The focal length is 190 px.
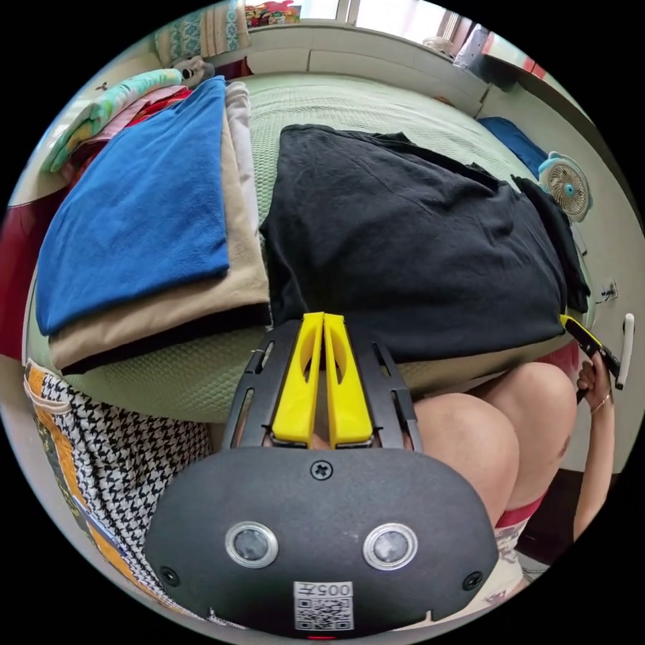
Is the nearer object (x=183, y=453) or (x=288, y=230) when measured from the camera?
(x=288, y=230)

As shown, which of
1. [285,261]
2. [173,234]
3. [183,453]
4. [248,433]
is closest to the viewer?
[248,433]

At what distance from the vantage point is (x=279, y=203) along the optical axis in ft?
0.593

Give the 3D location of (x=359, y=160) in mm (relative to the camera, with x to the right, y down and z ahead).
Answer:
(47, -244, 209)

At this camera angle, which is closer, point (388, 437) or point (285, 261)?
point (388, 437)

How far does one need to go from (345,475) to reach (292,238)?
192mm

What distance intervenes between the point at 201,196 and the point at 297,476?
19.1cm

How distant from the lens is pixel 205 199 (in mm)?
114

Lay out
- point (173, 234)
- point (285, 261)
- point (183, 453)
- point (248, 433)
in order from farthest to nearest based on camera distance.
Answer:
point (183, 453) > point (285, 261) > point (173, 234) > point (248, 433)

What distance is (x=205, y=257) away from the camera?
0.388ft

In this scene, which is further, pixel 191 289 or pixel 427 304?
pixel 427 304

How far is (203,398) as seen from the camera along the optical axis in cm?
16.4

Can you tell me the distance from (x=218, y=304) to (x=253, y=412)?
0.096m

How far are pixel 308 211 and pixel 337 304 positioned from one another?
10.9cm

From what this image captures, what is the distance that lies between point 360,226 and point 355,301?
8.5 cm

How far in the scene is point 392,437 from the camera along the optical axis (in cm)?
6.1

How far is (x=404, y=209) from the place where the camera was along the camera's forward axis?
0.199 meters

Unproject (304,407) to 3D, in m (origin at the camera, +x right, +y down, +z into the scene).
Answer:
(-0.009, 0.031, 0.070)

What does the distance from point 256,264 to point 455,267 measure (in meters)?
0.219

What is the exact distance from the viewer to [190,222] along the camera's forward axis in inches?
4.40

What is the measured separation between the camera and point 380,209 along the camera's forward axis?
0.194 metres

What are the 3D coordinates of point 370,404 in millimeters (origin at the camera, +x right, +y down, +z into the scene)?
(18, 32, 73)

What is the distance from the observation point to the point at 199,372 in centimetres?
15.5
